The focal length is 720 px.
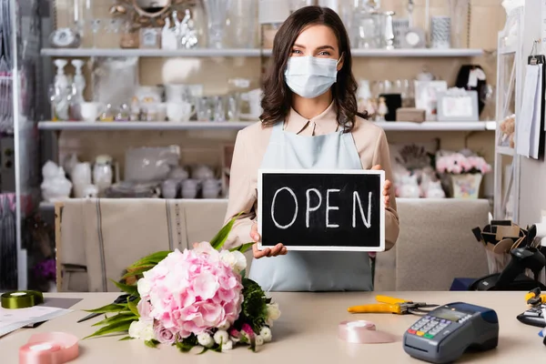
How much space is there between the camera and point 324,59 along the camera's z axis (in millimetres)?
1997

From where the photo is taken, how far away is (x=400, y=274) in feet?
9.42

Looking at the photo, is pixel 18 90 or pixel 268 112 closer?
pixel 268 112

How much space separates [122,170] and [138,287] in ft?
10.6

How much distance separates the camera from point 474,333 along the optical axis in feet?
4.48

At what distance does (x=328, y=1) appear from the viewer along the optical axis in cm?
434

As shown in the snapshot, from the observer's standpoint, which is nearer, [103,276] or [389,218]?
[389,218]

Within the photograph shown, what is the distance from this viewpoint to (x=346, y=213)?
1710mm

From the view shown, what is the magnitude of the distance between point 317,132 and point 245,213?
306mm

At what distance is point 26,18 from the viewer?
4.22m

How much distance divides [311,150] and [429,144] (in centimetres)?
269

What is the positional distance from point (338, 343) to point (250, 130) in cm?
80

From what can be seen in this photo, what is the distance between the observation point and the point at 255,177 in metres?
2.00

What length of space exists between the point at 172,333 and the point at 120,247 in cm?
143

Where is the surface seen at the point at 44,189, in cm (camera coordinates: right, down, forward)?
(-137, 5, 432)

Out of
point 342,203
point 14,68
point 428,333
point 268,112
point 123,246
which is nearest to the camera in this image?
point 428,333

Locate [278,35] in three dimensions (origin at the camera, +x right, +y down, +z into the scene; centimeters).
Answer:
(2, -41, 202)

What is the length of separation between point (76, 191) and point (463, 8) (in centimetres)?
261

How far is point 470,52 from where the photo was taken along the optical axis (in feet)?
14.0

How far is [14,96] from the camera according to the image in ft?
13.4

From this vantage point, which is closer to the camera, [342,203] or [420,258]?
[342,203]

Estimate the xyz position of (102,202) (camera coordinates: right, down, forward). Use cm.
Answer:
(-66, 8, 278)

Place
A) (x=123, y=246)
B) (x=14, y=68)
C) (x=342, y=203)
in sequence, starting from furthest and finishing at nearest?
(x=14, y=68)
(x=123, y=246)
(x=342, y=203)
